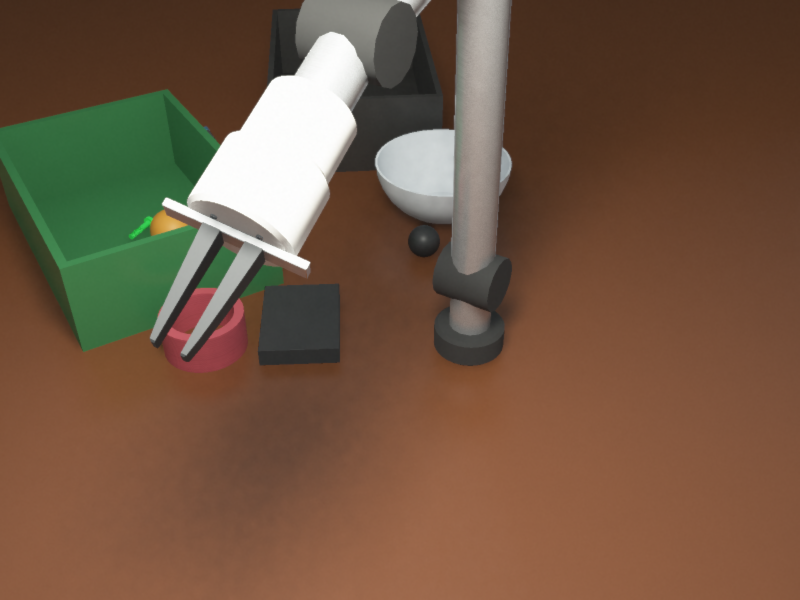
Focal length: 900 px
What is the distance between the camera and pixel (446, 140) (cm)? Roughly 134.6 centimetres.
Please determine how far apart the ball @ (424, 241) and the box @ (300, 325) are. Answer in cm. Roughly 22.0 centimetres.
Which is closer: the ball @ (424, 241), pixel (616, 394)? Pixel (616, 394).
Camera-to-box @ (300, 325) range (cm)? Roughly 106.4 centimetres.
